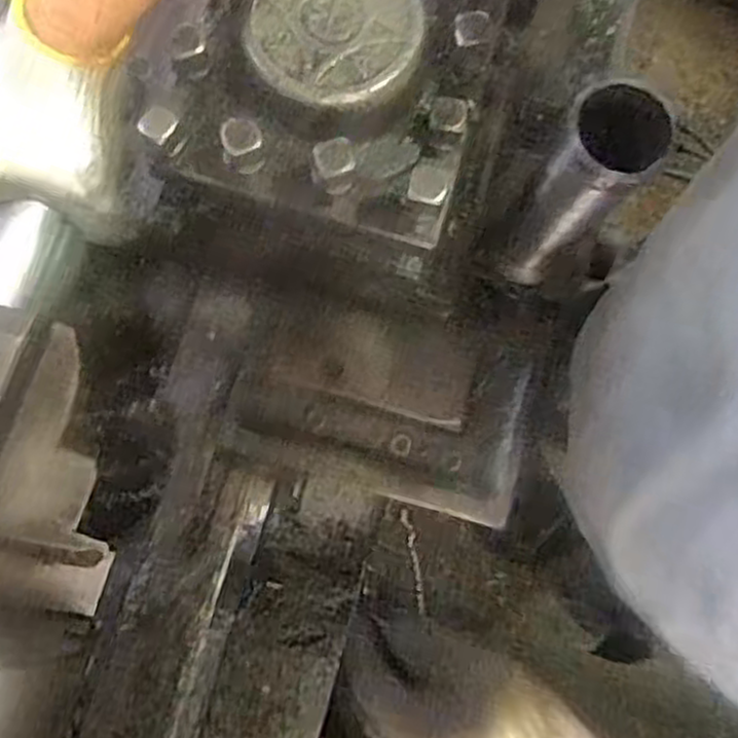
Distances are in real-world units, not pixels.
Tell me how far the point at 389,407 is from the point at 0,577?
0.834ft

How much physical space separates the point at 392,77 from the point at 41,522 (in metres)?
0.28

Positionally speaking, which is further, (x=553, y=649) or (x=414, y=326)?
(x=553, y=649)

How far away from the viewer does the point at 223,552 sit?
1.794 ft

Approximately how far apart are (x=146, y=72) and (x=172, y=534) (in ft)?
1.05

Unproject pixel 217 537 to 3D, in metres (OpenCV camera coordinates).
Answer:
(-0.104, 0.113, 0.550)

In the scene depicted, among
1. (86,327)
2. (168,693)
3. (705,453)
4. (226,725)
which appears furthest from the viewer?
(86,327)

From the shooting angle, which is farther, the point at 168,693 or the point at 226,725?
the point at 226,725

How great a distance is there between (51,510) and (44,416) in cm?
4.8

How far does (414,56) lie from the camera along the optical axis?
13.29 inches

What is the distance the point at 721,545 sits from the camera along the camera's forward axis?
331 mm

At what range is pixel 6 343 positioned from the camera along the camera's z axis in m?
0.38

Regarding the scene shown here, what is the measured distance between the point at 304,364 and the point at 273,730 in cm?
27.8

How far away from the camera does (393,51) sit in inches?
13.33

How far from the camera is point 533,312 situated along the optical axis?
549 mm

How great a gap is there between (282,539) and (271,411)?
0.12 m

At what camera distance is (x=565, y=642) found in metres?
0.72

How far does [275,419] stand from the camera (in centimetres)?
54.1

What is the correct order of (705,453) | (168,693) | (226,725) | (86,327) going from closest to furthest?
(705,453), (168,693), (226,725), (86,327)

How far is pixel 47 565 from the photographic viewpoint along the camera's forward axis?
429mm

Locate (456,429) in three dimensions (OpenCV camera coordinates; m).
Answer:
(0.060, 0.040, 0.547)

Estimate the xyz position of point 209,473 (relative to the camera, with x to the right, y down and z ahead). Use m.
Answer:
(-0.113, 0.072, 0.564)

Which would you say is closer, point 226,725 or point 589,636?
point 226,725
